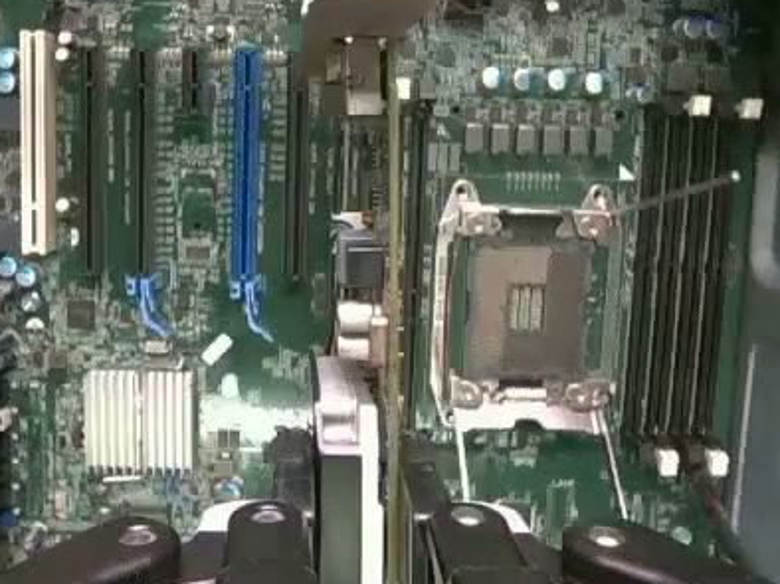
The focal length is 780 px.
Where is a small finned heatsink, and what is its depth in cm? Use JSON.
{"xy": [141, 420], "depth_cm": 32.1}
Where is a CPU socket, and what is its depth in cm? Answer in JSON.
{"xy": [525, 309], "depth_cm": 32.1}
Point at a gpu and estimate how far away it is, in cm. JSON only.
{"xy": [349, 495], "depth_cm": 13.2}
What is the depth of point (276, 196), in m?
0.32
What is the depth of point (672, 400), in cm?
32.4
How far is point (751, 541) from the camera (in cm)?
31.4
